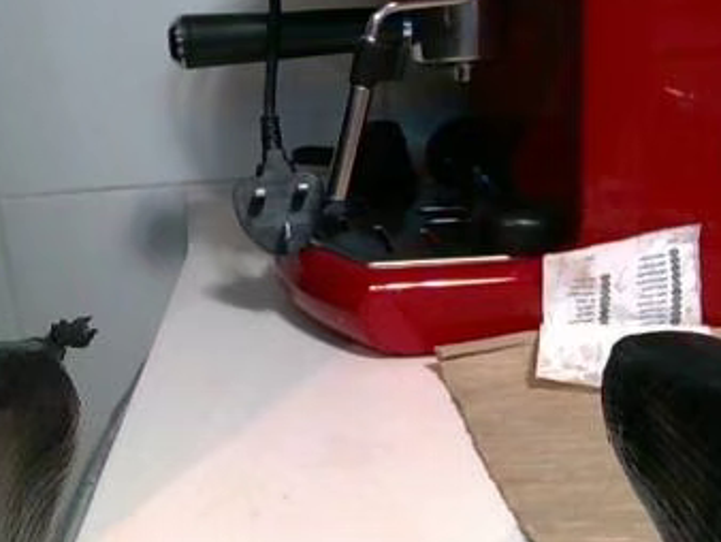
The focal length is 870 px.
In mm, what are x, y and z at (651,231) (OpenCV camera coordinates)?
(129, -18, 404)

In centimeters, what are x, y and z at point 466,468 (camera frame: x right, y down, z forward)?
(3.7, 7.0, 31.2)

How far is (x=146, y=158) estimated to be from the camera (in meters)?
0.596

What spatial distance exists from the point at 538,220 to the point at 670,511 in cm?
32.9

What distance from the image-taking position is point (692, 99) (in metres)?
0.388

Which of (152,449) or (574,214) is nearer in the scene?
(152,449)

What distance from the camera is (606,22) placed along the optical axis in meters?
0.378

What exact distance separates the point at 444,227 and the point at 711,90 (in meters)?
0.139

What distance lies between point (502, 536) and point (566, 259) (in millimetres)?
157

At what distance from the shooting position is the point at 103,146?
590mm

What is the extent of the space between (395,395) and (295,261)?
0.107m

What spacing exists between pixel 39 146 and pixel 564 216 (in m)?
0.363

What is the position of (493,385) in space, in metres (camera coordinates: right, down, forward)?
(0.055, 0.048, 0.370)

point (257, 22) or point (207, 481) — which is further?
point (257, 22)

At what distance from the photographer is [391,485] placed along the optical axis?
0.302 meters

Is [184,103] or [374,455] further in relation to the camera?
[184,103]

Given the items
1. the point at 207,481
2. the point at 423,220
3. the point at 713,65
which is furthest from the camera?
the point at 423,220

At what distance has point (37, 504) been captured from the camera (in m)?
0.085

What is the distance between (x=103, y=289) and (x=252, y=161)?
0.145m

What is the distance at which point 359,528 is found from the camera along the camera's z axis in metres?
0.278

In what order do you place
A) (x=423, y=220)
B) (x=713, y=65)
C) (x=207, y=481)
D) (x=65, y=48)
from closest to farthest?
(x=207, y=481) → (x=713, y=65) → (x=423, y=220) → (x=65, y=48)

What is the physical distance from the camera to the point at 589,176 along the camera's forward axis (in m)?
0.398

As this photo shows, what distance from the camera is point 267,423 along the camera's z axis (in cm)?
34.9
